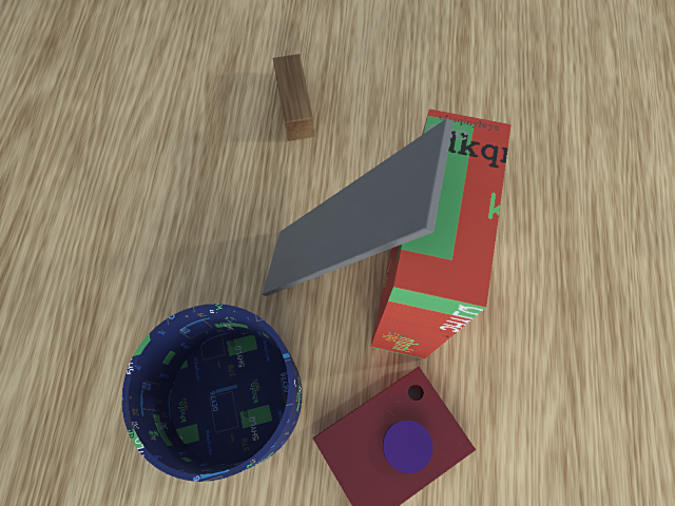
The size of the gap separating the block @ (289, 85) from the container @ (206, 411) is 0.18 metres.
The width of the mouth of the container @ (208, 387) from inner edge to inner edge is 0.10 metres.
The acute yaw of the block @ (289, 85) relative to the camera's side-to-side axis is 79°.
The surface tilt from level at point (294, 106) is 0°.
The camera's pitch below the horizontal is 71°.
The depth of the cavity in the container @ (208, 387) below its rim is 0.08 metres.
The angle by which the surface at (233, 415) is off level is 0°.
